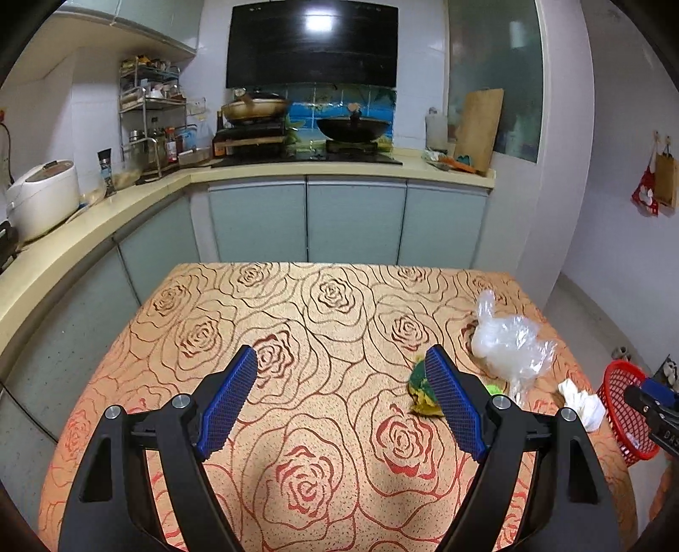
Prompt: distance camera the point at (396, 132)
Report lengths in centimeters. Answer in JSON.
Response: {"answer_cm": 124.9}

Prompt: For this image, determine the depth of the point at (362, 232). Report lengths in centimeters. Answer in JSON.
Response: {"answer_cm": 97.0}

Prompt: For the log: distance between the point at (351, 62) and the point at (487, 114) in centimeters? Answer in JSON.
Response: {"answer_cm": 68.8}

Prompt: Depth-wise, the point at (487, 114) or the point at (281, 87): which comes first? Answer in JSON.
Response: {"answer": "point at (487, 114)"}

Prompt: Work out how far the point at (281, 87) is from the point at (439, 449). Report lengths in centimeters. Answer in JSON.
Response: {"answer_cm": 149.1}

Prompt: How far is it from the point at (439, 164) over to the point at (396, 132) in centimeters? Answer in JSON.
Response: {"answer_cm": 45.3}

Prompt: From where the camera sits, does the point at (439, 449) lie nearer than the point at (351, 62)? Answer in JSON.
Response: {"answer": true}

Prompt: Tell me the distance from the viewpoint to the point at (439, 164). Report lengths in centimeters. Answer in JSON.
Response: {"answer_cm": 96.1}

